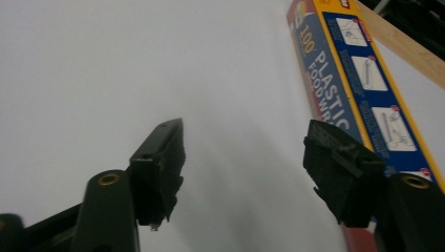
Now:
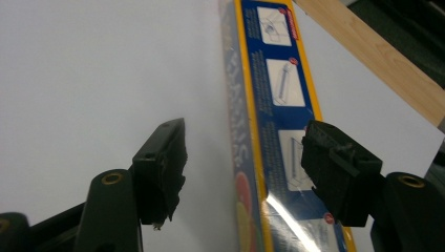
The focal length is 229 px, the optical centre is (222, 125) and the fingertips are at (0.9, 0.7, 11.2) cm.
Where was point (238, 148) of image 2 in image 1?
[334, 123]
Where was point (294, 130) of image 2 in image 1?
[383, 108]
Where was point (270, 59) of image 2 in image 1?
[353, 56]
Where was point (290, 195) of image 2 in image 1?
[390, 154]
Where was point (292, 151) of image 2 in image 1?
[385, 123]
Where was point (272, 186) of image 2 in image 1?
[376, 145]
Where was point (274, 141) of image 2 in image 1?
[370, 114]
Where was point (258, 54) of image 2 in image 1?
[344, 52]
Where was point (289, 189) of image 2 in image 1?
[389, 149]
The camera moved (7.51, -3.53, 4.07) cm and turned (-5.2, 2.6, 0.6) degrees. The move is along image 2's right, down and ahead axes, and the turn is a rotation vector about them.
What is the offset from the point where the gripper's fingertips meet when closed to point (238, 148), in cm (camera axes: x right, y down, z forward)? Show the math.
Same point in image 1: (334, 123)
Lens distortion: small
Without the rotation = (334, 123) rotated by (5.2, -2.6, -0.6) degrees = (322, 101)
Disparity in x = 322 - 238 = 84 px
Pixels from centre = 322 - 222 = 100 px
Depth = (focal length * move right - pixels from centre * move ahead) / disparity = (229 * 7.51 - 100 * 4.07) / 84 = (1719.79 - 407) / 84 = 1312.79 / 84 = 15.6 cm
Right of the camera = (x - centre x) * depth / focal length = (238 - 222) * 15.6 / 229 = 1.1 cm
Down from the camera = (y - centre y) * depth / focal length = (148 - 125) * 15.6 / 229 = 1.6 cm
Offset = (right, down, depth) - fingertips = (1.1, 1.6, 15.6) - (0.9, 0.7, 11.2) = (0.2, 0.9, 4.4) cm
Between the fingers? no
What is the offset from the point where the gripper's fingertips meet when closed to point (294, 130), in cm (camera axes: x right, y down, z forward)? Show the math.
Same point in image 1: (383, 108)
Lens distortion: small
Without the rotation = (383, 108) rotated by (5.2, -2.6, -0.6) degrees = (369, 86)
Disparity in x = 369 - 294 = 75 px
Pixels from centre = 369 - 222 = 147 px
Depth = (focal length * move right - pixels from centre * move ahead) / disparity = (229 * 7.51 - 147 * 4.07) / 75 = (1719.79 - 598.29) / 75 = 1121.5 / 75 = 15.0 cm
Right of the camera = (x - centre x) * depth / focal length = (294 - 222) * 15.0 / 229 = 4.7 cm
Down from the camera = (y - centre y) * depth / focal length = (130 - 125) * 15.0 / 229 = 0.3 cm
Offset = (right, down, depth) - fingertips = (4.7, 0.3, 15.0) - (0.9, 0.7, 11.2) = (3.8, -0.4, 3.8) cm
Between the fingers? no
